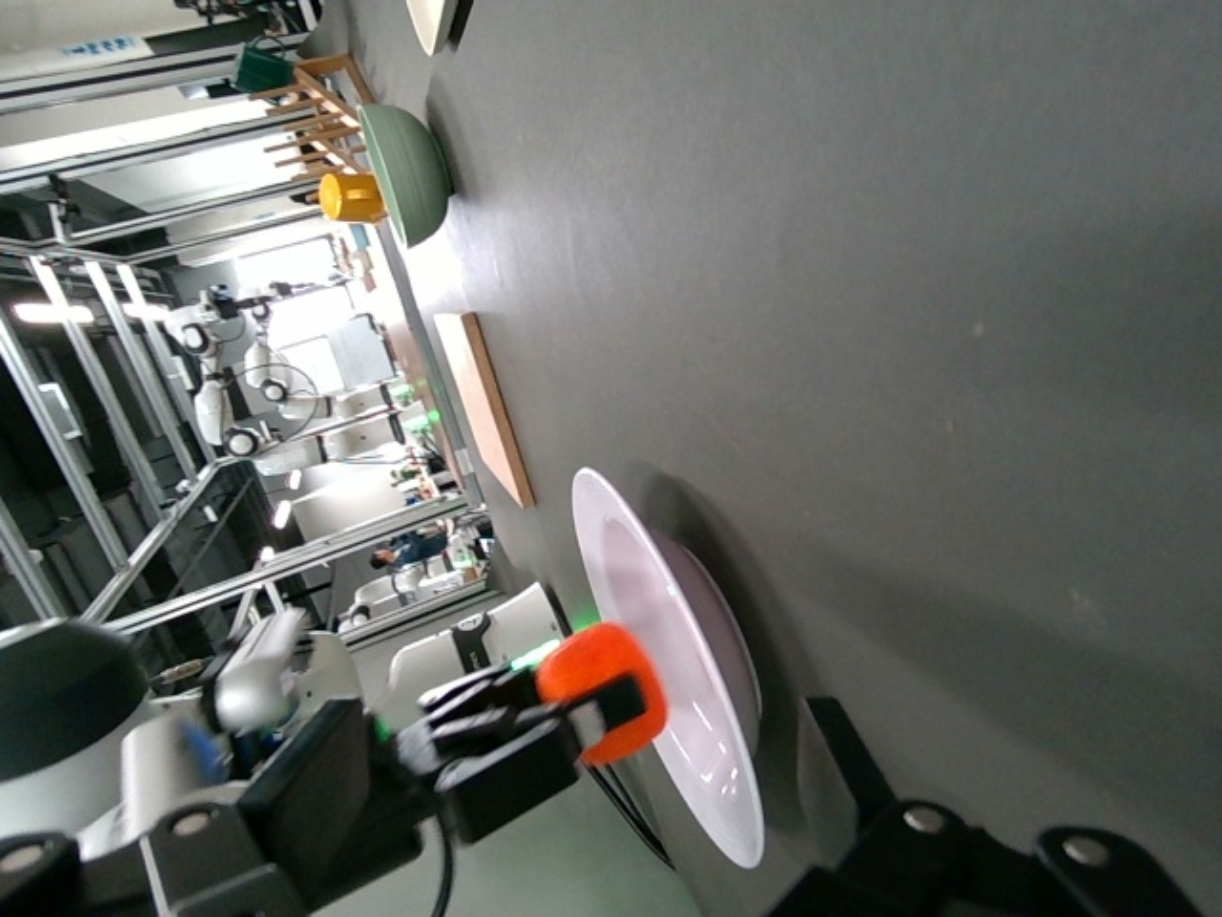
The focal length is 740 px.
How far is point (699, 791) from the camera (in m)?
0.417
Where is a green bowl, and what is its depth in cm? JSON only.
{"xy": [405, 153], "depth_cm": 65.3}
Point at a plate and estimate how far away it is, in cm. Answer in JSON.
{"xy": [701, 746], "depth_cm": 42.0}
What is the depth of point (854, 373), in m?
0.203
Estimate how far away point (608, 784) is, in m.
0.940
